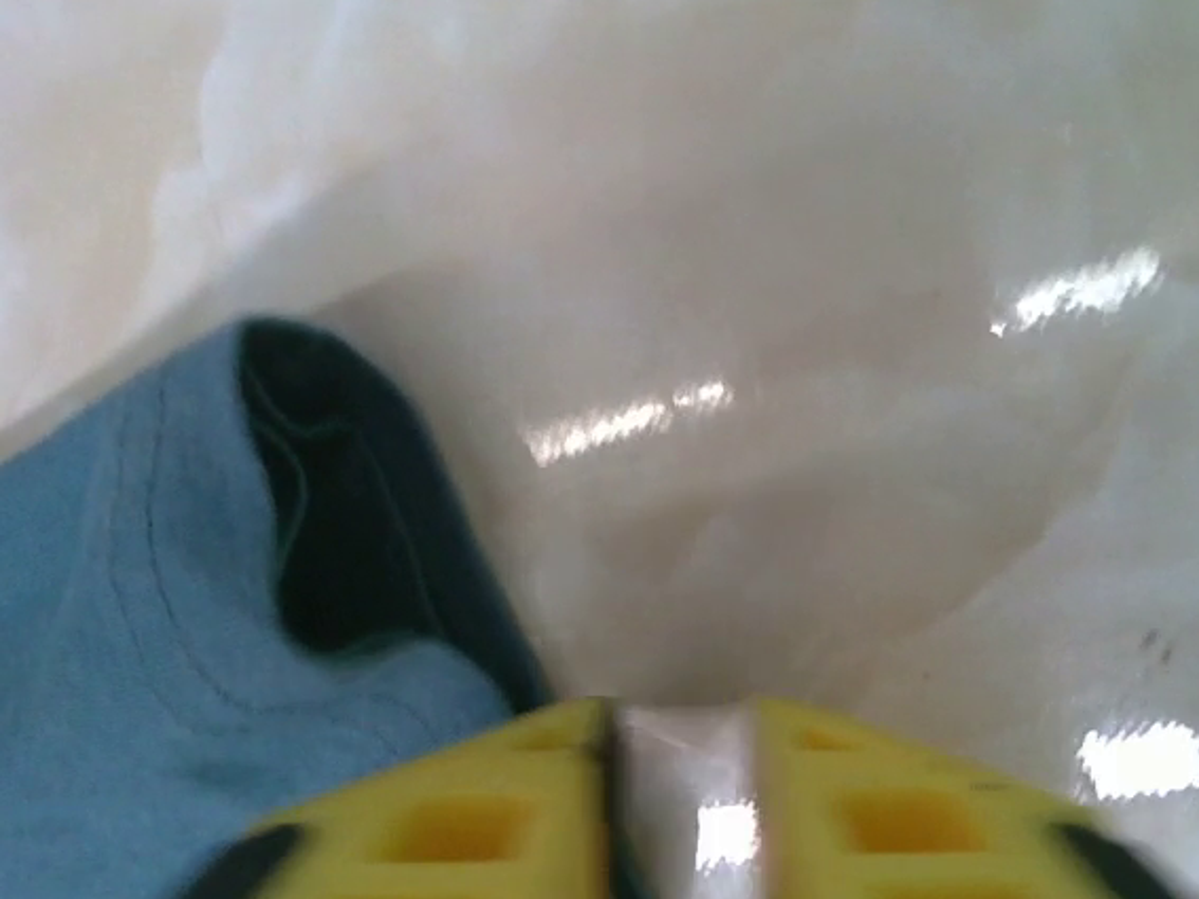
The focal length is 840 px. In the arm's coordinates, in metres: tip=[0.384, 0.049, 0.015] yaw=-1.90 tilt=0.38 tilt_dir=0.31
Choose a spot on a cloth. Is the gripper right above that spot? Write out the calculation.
Cloth: at (256, 612)
Spot straight below the gripper: (692, 716)
Error right in the picture ≈ -0.050 m
Error up in the picture ≈ 0.014 m
Picture right, in the arm's axes = (cos(yaw), sin(yaw)) = (cos(-1.90), sin(-1.90)) = (-0.323, -0.946)
Picture up, in the arm's axes = (-sin(yaw), cos(yaw)) = (0.946, -0.323)
Move = error right × picture right + error up × picture up = -0.050 × (-0.323, -0.946) + 0.014 × (0.946, -0.323) = (0.029, 0.043) m
Goal = tip + move = (0.384, 0.049) + (0.029, 0.043) = (0.413, 0.092) m
Length of the move = √(0.029² + 0.043²) = 0.052 m
Lined up (within 0.02 m)? 0.052 ≥ 0.02, so no
